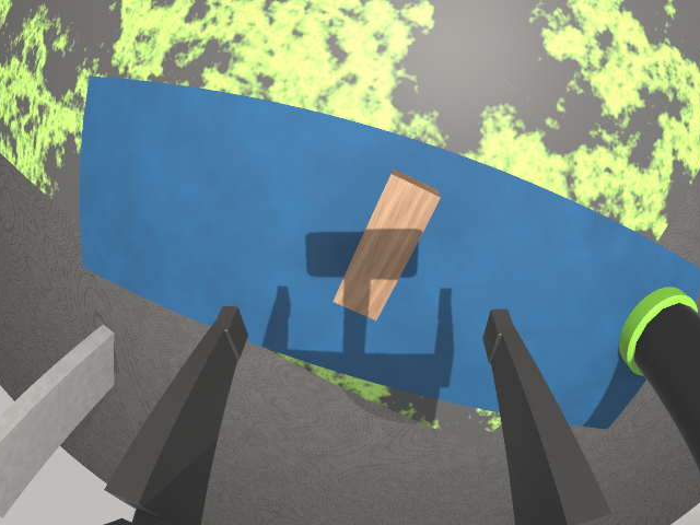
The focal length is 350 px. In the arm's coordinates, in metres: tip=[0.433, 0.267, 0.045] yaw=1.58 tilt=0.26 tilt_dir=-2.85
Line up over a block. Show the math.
Block: at (387, 244)
Where the gripper would land: (380, 253)
Offset right in the picture ≈ 0.005 m
Offset up in the picture ≈ 0.006 m
Picture right, in the arm's axes = (cos(yaw), sin(yaw)) = (cos(1.58), sin(1.58)) = (-0.009, 1.000)
Picture up, in the arm's axes = (-sin(yaw), cos(yaw)) = (-1.000, -0.009)
Move = offset right × picture right + offset up × picture up = 0.005 × (-0.009, 1.000) + 0.006 × (-1.000, -0.009) = (-0.006, 0.005) m
New position = tip + move = (0.433, 0.267) + (-0.006, 0.005) = (0.427, 0.272) m
Distance to move = √((-0.006)² + 0.005²) = 0.008 m
Lined up to begin with (within 0.02 m)? 0.008 < 0.02, so yes
